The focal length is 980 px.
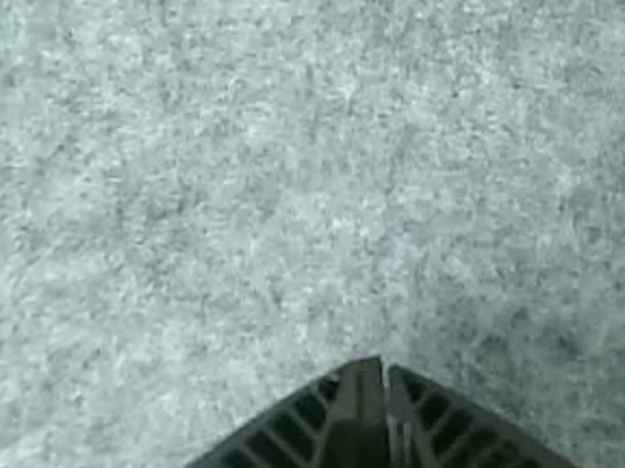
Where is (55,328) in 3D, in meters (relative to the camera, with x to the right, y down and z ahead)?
(-0.042, 0.015, 0.169)

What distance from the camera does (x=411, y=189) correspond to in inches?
6.49

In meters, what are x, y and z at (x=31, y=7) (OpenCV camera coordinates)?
(-0.050, -0.041, 0.186)

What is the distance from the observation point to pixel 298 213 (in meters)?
0.167

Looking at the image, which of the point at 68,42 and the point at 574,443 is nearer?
the point at 574,443

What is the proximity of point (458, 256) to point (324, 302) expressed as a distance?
2.3 centimetres

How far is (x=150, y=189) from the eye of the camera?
0.173 metres

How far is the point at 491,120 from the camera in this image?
6.52 inches

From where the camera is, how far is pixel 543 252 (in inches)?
6.22

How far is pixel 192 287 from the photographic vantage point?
0.167 meters

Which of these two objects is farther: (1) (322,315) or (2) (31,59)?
(2) (31,59)

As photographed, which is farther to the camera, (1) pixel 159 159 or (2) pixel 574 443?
(1) pixel 159 159

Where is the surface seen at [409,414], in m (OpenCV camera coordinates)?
(0.011, 0.021, 0.116)

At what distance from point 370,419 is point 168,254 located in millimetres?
64

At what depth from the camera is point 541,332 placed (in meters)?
0.155

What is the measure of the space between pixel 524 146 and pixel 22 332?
3.50 inches

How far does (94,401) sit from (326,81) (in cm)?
6.6

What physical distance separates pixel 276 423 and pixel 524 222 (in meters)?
0.063

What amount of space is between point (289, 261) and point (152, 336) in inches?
0.99

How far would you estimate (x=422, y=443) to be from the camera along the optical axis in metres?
0.110

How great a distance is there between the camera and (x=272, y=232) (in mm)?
167
